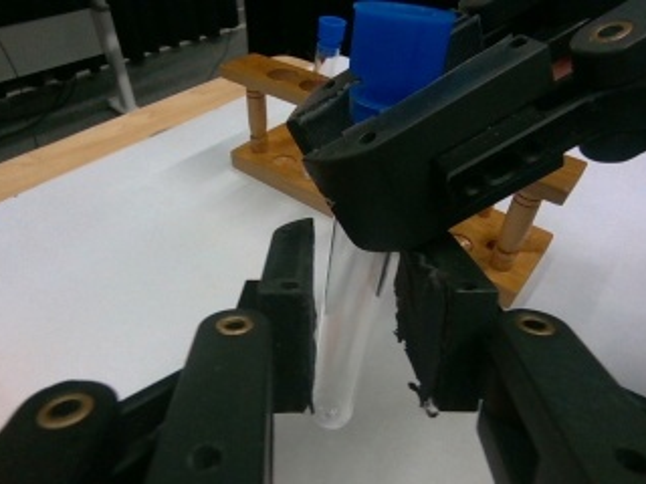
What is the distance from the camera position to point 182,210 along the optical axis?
32.4 centimetres

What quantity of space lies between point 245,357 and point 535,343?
0.137 ft

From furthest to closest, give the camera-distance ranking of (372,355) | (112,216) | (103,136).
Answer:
(103,136) → (112,216) → (372,355)

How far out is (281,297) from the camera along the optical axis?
7.3 cm

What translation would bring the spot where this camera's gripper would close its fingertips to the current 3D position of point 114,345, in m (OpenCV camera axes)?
(-0.122, 0.049, 0.124)

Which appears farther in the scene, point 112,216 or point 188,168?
point 188,168

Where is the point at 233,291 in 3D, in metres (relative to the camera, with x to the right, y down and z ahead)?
(-0.055, 0.030, 0.268)

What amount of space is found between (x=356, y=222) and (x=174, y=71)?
224.5 centimetres

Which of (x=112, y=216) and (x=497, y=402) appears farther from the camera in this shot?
(x=112, y=216)

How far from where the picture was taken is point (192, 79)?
1.990 metres

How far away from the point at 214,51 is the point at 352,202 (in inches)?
97.05

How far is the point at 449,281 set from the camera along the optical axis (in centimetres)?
7.1

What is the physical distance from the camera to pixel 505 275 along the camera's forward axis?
0.262 meters

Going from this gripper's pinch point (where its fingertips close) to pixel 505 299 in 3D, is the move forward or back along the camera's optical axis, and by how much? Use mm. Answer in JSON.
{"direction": "forward", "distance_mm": 145}

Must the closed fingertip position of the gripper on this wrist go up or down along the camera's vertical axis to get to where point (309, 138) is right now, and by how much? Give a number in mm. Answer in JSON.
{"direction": "up", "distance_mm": 28}

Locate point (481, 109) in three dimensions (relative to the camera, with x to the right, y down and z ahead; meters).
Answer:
(0.024, -0.020, 0.066)

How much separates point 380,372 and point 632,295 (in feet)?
0.562

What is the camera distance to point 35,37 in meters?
1.415

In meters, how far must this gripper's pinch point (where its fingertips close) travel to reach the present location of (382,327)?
0.145

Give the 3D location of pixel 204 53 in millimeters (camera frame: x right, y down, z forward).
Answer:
(-605, -966, 2227)

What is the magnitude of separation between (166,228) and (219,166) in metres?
0.084

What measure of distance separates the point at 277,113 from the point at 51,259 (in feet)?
0.814

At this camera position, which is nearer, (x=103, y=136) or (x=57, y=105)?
(x=103, y=136)

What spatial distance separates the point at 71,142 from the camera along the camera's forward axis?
1.414ft

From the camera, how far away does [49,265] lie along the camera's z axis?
0.281 metres

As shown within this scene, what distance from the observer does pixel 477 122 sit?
0.067 m

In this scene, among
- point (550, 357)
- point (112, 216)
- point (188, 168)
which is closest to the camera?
point (550, 357)
